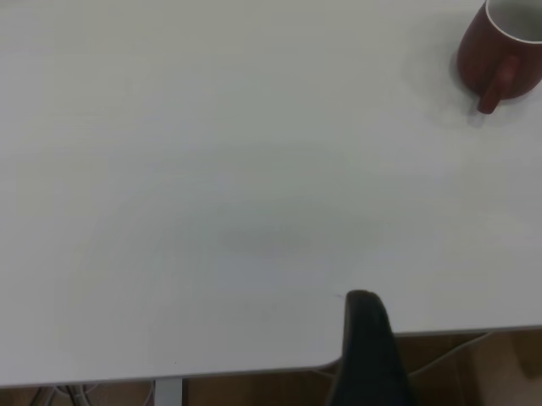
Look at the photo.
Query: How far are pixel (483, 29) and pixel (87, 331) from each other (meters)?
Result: approximately 0.473 m
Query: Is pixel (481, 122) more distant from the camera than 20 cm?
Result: yes
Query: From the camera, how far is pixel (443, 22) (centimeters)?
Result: approximately 62.1 cm
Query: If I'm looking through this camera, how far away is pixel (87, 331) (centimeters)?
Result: approximately 46.3 cm
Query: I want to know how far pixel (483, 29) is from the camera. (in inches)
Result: approximately 20.4 in
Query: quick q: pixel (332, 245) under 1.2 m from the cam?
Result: yes
